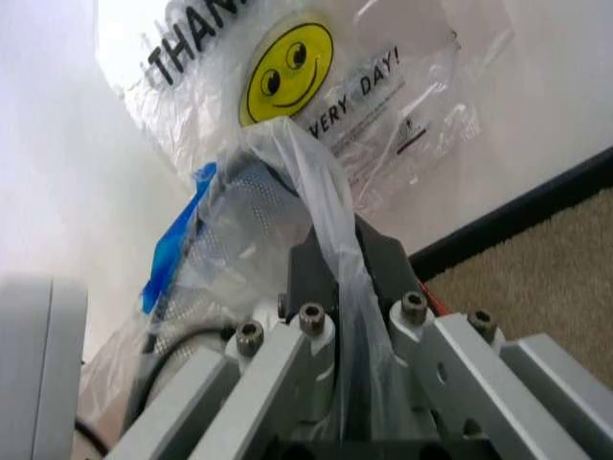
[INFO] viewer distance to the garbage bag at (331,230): 4.7 in
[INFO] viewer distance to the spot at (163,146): 14.3 in
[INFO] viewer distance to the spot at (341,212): 4.8 in
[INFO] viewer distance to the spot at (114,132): 17.5 in
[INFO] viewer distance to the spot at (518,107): 15.2 in
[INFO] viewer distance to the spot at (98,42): 13.1 in
